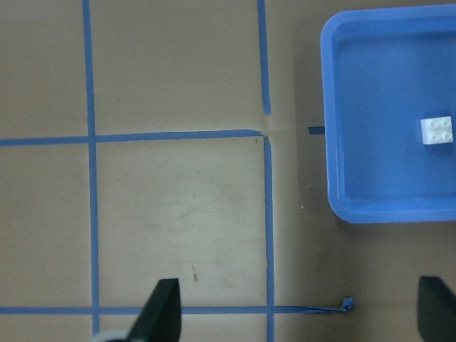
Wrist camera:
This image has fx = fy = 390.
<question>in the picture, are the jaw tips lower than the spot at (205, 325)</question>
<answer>no</answer>
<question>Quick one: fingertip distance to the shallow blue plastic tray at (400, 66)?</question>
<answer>423 mm</answer>
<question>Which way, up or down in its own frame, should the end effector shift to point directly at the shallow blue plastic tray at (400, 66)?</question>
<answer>up</answer>
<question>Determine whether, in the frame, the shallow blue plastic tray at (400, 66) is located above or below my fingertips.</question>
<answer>above</answer>
